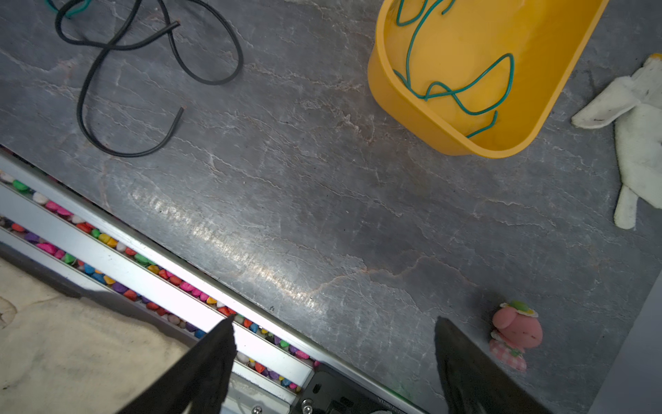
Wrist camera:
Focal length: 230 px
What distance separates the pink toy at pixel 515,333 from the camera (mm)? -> That's 239 mm.
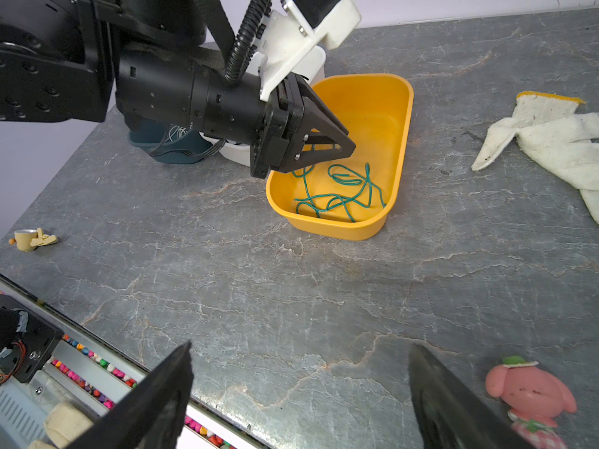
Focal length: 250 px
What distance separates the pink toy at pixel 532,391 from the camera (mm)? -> That's 203 mm.
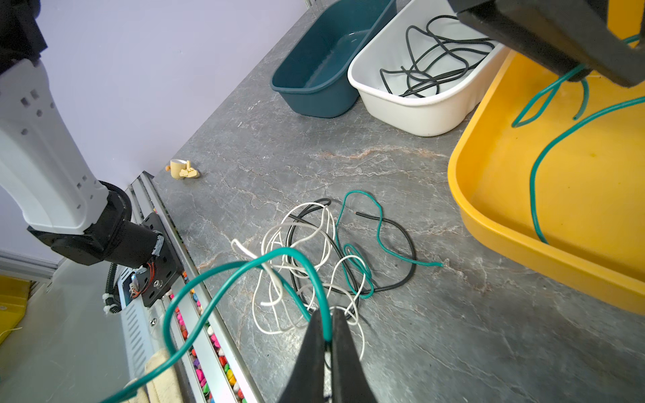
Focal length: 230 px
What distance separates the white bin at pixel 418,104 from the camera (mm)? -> That's 225 mm.
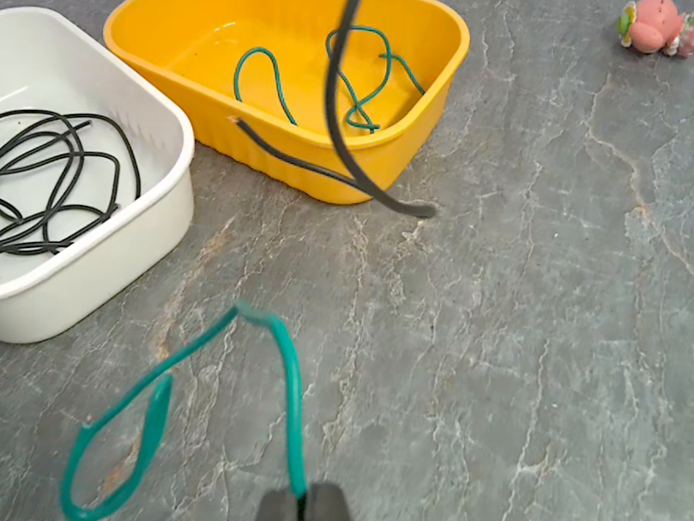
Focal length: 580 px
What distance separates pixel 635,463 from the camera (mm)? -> That's 298 mm.
